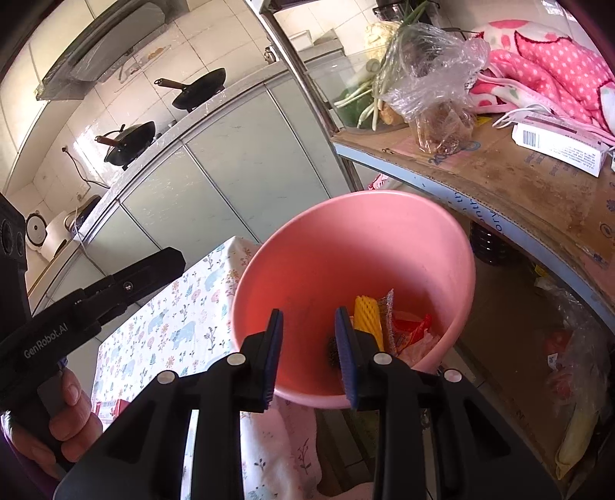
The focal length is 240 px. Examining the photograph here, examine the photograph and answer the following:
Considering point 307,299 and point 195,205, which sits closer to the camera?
point 307,299

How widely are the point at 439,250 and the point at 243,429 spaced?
251 millimetres

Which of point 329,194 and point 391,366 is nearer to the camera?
point 391,366

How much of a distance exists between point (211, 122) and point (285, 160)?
35.2 centimetres

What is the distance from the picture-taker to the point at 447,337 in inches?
4.59

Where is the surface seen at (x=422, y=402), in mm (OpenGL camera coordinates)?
(39, -51, -63)

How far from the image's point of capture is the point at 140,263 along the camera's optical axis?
0.342ft

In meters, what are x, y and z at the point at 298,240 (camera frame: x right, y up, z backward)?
(-0.012, 0.017, -0.289)

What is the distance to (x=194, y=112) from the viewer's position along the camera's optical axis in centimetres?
70.9

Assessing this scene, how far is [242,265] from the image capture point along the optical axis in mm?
361

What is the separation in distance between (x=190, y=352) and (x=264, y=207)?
32.52 inches

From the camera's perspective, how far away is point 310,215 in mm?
282

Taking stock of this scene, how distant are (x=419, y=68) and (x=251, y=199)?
0.851m

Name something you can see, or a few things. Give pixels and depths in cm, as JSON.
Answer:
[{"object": "pink bucket", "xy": [346, 239], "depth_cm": 29.8}]

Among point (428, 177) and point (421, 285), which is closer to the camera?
point (428, 177)

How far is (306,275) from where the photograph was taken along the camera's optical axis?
0.303 metres

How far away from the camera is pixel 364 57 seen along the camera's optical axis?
0.263 meters

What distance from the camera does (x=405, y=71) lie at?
25.2 centimetres
